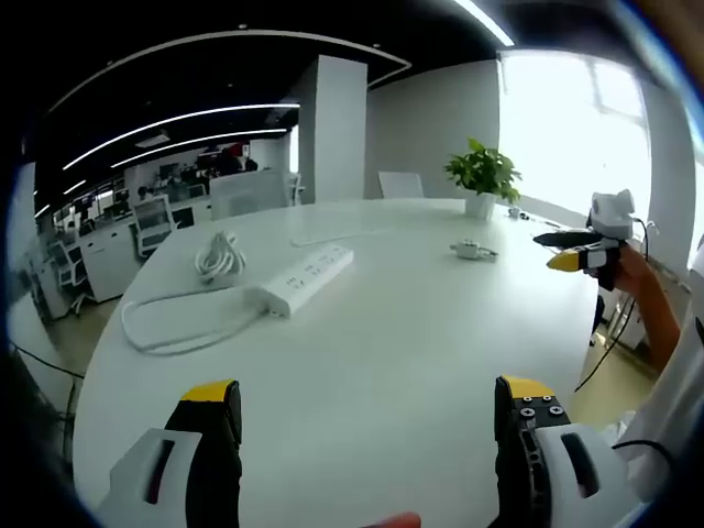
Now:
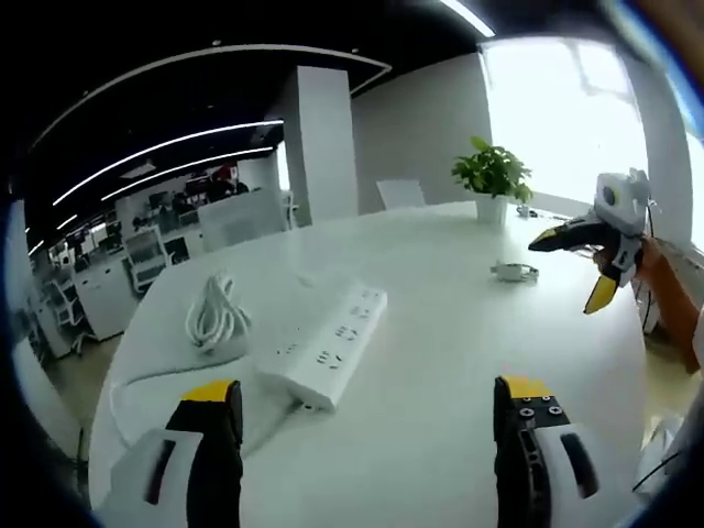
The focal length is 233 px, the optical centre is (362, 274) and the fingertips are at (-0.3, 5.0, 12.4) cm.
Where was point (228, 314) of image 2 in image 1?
[229, 255]
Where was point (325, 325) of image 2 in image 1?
[298, 263]
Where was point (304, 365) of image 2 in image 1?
[276, 283]
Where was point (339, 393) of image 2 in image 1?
[298, 304]
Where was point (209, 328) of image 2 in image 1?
[213, 263]
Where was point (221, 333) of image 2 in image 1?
[221, 267]
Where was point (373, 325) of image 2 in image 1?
[336, 269]
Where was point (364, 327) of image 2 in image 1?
[326, 268]
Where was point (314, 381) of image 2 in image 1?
[280, 292]
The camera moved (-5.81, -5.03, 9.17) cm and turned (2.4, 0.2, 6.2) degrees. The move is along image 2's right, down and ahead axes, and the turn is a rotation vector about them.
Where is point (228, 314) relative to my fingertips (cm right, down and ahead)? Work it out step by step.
Match in image 1: (229, 255)
Lens distortion: too large to triangulate
Estimated depth ≈ 28.7 cm
Right of the camera ≈ -19.0 cm
Down from the camera ≈ 5.6 cm
Offset = (right, down, depth) − fingertips = (-19.0, 5.6, 28.7) − (-0.3, 5.0, 12.4) = (-18.7, 0.6, 16.3) cm
Between the fingers? no
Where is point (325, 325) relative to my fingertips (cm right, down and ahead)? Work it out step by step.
Match in image 1: (298, 263)
Lens distortion: small
Corrected for the turn = (298, 263) rotated by (-2.4, -0.2, -6.2) degrees = (297, 280)
Disparity in y = 280 − 325 = -45 px
Pixels from centre = 280 − 274 = 6 px
Depth = (focal length × move down − pixels from centre × move ahead) / disparity = (233 × (-5.03) − 6 × 9.17) / (-45) = (-1171.99 − 55.02) / (-45) = -1227.01 / (-45) = 27.3 cm
Right of the camera ≈ -4.5 cm
Down from the camera ≈ 6.0 cm
Offset = (right, down, depth) − fingertips = (-4.5, 6.0, 27.3) − (-0.3, 5.0, 12.4) = (-4.2, 1.0, 14.9) cm
Between the fingers? no
